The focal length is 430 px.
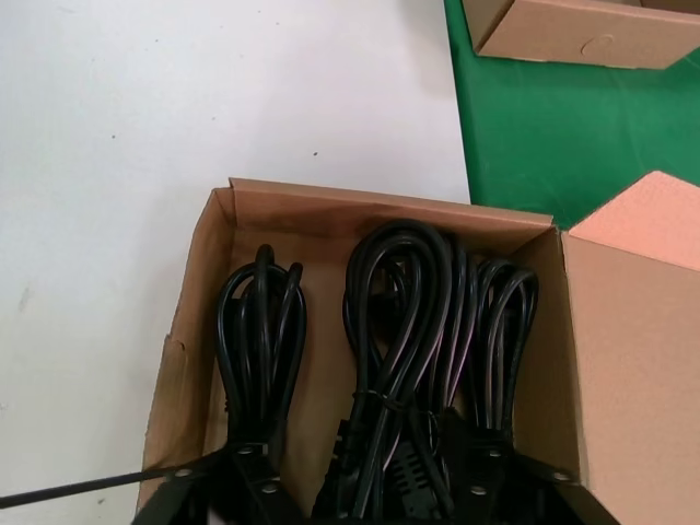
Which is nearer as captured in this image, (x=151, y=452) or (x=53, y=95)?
(x=151, y=452)

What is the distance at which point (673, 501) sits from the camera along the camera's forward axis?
9.18 inches

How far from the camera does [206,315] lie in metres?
0.224

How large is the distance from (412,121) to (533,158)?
9.4cm

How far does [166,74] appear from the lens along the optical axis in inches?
11.17

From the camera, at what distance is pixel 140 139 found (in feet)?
0.884

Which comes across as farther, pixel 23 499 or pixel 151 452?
pixel 23 499

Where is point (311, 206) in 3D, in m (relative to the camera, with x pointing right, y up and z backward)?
(-0.023, 0.032, -0.236)

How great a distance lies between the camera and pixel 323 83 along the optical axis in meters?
0.302

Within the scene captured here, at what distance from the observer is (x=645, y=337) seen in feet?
0.859

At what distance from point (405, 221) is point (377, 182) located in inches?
2.57

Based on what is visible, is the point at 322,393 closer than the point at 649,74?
Yes

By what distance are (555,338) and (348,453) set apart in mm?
136

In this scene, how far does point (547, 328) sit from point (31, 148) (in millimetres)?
327

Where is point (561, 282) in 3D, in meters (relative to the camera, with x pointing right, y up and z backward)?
(0.121, -0.010, -0.247)

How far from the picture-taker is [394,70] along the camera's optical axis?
1.037ft

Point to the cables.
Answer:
(373, 256)

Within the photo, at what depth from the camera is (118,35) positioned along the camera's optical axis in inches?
11.23
